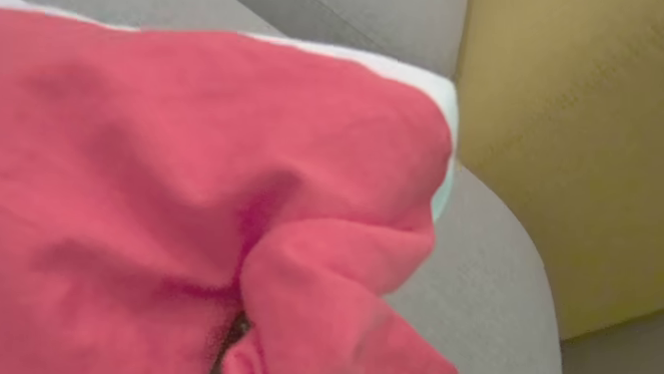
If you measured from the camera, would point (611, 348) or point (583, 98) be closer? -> point (583, 98)
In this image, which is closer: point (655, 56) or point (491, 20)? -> point (655, 56)
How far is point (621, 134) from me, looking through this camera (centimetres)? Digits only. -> 42.0
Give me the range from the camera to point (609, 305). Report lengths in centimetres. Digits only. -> 52.8
